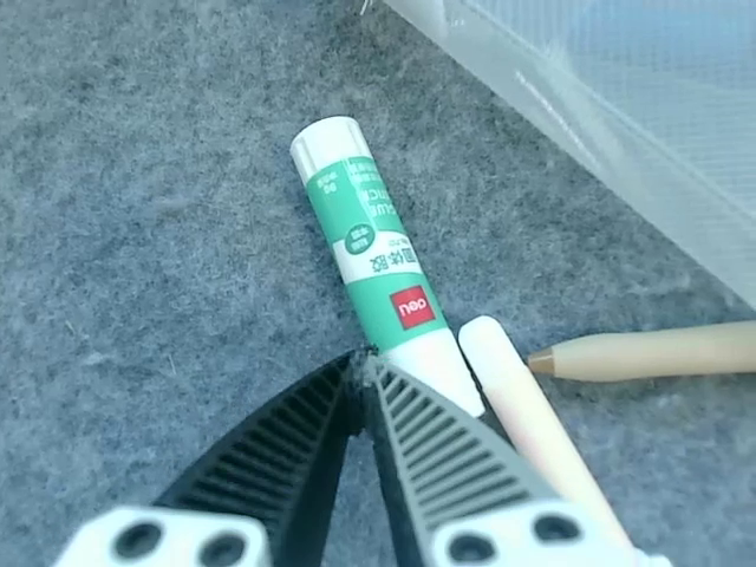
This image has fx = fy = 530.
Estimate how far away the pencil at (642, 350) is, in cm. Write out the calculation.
Actual size ≈ 1.0 cm
Opposite edges: (641, 332), (644, 378)
Apparent size = √((644 − 641)² + (378 − 332)²) = 46 px
Depth = focal length × actual size ÷ apparent size = 530 × 1.0 ÷ 46 = 11.5 cm
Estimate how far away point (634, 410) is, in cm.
12.2
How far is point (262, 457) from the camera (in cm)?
9.4
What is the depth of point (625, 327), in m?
0.125
